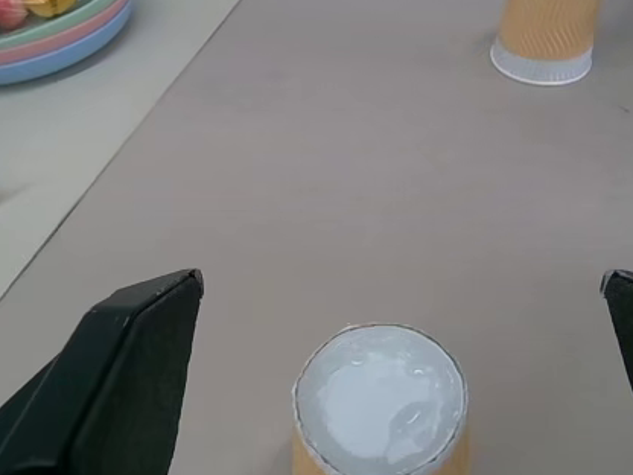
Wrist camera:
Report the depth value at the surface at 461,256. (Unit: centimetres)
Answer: Roughly 30.8 centimetres.
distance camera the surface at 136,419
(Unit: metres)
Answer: Maybe 0.074 metres.
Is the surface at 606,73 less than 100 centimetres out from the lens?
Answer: yes
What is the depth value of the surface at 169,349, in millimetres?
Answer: It's about 88 millimetres away.
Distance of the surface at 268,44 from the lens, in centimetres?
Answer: I'd estimate 47.6 centimetres.
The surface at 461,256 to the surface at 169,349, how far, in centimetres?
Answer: 24.1 centimetres or so.
